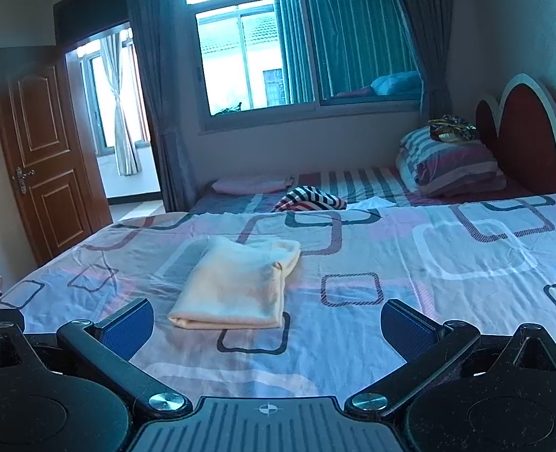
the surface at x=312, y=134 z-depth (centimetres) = 233.7
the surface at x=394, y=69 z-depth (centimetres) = 228.5
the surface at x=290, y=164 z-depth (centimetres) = 241.8
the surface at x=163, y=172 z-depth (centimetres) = 242.4
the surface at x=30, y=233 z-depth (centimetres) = 210.3
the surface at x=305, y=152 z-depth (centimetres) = 238.2
